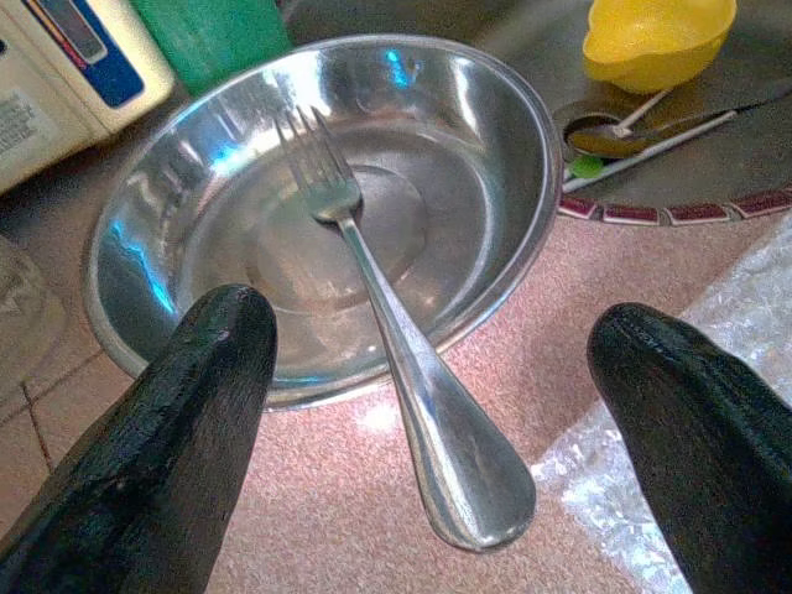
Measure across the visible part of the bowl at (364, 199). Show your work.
Physical size ≈ 16.2 cm
Endpoints: (97, 337), (544, 107)
Size in pixels = sqrt((544 - 97)^2 + (337 - 107)^2) = 503 px
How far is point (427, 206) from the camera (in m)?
0.198
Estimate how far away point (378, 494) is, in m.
0.142
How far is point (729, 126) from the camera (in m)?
0.385
